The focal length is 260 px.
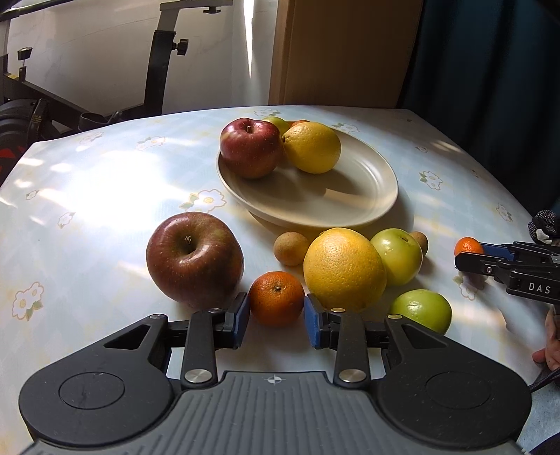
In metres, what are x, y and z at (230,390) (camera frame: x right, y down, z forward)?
(-0.011, 0.038, 0.056)

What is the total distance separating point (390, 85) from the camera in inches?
20.17

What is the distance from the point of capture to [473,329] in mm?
182

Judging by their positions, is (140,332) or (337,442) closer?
(337,442)

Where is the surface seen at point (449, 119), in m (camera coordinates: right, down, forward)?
(0.437, -0.295, 0.503)

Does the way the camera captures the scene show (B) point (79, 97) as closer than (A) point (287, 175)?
No

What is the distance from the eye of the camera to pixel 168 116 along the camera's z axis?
39.6 cm

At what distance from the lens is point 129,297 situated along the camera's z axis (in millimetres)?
180

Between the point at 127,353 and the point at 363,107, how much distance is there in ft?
1.95

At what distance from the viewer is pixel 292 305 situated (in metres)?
0.15

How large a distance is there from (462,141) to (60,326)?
78.8cm

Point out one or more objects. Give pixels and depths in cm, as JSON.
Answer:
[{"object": "red apple", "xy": [250, 147], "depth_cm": 23.5}, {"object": "beige plate", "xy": [350, 207], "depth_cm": 26.5}, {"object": "tangerine", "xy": [277, 298], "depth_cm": 14.7}]

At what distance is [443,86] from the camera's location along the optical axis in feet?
1.55

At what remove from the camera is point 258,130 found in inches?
9.62

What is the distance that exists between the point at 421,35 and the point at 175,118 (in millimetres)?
586

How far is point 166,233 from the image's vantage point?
0.504ft

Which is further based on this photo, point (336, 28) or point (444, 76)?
point (444, 76)
